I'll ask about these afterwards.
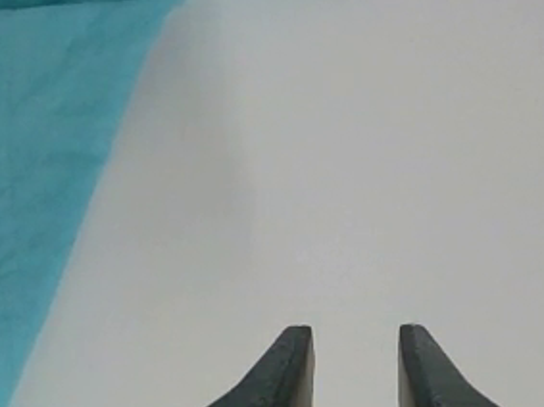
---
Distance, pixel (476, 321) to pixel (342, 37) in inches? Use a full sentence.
Taking depth into account, pixel (476, 321) and pixel (342, 37) are 5.3 in apart.
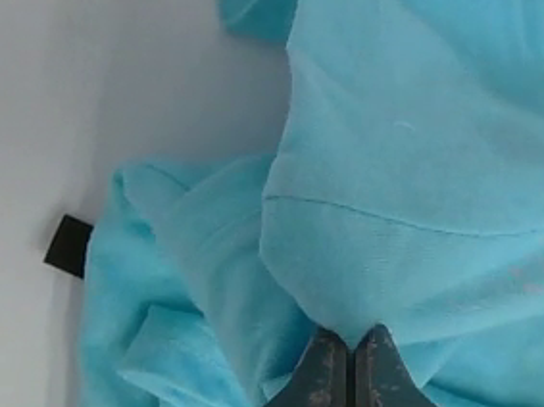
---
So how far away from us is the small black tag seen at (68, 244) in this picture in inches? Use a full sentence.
The estimated depth of the small black tag seen at (68, 244) from the camera is 9.0 in.
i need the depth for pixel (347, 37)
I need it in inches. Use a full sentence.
In camera coordinates, pixel (347, 37) has a depth of 8.7 in.
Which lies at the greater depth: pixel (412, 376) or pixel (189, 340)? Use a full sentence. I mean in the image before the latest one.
Of pixel (412, 376) and pixel (189, 340), the one farther from the camera is pixel (189, 340).
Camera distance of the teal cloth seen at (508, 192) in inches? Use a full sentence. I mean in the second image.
The camera is separated from the teal cloth seen at (508, 192) by 8.8 in.
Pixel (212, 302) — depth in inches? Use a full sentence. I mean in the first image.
Pixel (212, 302) has a depth from the camera of 11.5 in.
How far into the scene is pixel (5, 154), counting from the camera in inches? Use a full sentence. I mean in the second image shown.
Pixel (5, 154) is at a depth of 9.0 in.
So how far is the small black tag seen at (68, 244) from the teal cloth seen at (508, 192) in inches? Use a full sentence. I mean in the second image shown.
In the real scene, the small black tag seen at (68, 244) and the teal cloth seen at (508, 192) are separated by 5.2 in, point to point.
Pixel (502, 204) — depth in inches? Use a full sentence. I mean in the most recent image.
The camera sees pixel (502, 204) at a depth of 8.7 in.
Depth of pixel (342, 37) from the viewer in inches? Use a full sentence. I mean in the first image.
Pixel (342, 37) has a depth from the camera of 11.4 in.
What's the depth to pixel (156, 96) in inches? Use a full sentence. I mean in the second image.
The image puts pixel (156, 96) at a depth of 9.3 in.
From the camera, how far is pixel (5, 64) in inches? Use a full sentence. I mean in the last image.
Measured from the camera, pixel (5, 64) is 9.0 in away.
